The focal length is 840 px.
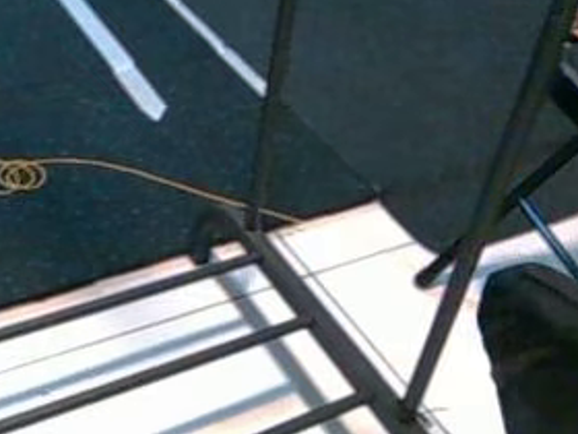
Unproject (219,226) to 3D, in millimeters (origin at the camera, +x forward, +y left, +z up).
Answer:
(1009, 85, -12)

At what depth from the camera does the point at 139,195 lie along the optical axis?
1128 mm

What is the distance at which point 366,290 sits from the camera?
1088mm

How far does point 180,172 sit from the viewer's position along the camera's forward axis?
1.17 m

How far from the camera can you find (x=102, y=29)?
142.5cm

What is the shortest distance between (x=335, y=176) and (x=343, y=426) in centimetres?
43.0

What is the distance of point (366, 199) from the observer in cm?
121.8

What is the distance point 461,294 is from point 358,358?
14.4 cm

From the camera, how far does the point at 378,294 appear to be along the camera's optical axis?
1086 millimetres

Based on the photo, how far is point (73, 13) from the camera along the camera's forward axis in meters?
1.45

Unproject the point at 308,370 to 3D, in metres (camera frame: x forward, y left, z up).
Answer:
(0.972, -0.020, -0.176)

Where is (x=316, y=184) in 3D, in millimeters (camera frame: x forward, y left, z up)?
(1222, -37, 46)

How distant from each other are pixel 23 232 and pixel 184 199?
8.90 inches

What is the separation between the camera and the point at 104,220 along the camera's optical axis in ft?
3.54

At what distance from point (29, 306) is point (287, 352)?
31.0cm

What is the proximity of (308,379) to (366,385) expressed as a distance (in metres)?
0.16

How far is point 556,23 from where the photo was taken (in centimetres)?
61.3

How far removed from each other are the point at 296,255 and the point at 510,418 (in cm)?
101.1
